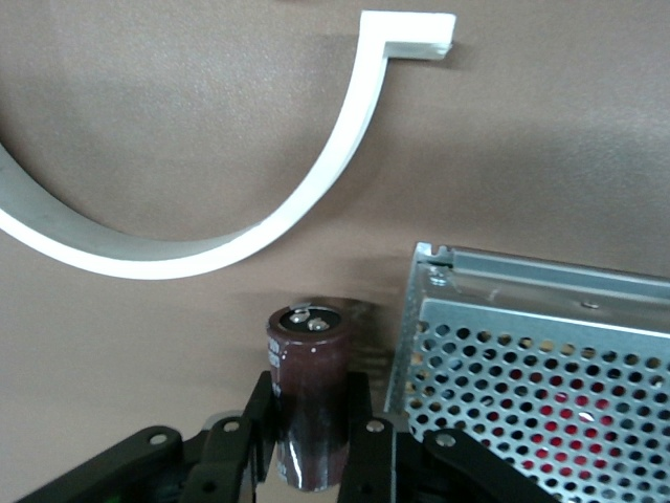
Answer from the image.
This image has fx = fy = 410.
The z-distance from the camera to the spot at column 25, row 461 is 20.2 centimetres.
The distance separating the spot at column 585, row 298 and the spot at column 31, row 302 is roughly 21.9 centimetres.
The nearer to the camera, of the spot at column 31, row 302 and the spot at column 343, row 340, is the spot at column 343, row 340.
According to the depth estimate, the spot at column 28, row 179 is 15.6 centimetres from the camera.
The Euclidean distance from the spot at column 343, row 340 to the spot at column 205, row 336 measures 7.2 centimetres.
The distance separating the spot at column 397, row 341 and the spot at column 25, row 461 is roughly 19.7 centimetres.
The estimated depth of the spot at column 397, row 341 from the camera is 16.2 centimetres.
